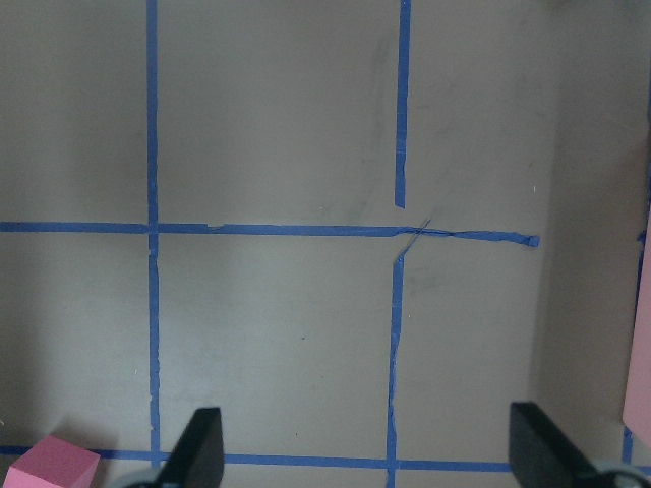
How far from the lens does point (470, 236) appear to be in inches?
18.02

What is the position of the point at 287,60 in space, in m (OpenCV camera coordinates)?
(-0.037, -0.176, 0.448)

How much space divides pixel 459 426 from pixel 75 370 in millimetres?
394

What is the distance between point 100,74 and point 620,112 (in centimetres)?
49.8

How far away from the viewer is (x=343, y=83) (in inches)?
17.66

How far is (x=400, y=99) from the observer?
1.470ft

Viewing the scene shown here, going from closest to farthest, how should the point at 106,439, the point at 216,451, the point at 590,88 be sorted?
the point at 216,451
the point at 590,88
the point at 106,439

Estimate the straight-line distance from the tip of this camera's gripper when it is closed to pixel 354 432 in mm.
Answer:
344

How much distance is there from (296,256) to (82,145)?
0.236 m

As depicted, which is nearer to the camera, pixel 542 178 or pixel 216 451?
pixel 216 451

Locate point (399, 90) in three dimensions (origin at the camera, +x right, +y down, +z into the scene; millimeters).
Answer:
(69, -147, 448)

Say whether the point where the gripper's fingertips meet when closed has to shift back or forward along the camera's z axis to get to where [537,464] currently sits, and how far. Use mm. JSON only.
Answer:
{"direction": "back", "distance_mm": 35}

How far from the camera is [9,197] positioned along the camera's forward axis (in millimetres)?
469

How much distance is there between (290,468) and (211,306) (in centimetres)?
18.5

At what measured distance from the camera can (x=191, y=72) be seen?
17.80 inches

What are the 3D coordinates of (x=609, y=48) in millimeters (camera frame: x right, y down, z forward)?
(264, -184, 438)

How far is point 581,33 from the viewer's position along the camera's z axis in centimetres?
43.8

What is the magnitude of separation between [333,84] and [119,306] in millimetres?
304

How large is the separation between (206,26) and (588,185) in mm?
393

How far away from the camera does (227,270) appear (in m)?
0.468

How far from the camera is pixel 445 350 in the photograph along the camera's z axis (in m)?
0.468

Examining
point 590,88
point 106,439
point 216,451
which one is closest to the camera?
point 216,451

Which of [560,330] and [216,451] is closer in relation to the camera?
[216,451]

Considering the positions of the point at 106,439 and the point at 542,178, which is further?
the point at 106,439

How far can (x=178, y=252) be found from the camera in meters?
0.468

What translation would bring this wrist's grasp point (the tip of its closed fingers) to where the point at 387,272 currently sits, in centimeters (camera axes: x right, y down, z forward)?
(4.7, -3.1, 30.3)

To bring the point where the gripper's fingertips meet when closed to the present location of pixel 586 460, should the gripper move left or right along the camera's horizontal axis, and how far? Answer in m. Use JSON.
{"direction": "right", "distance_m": 0.050}
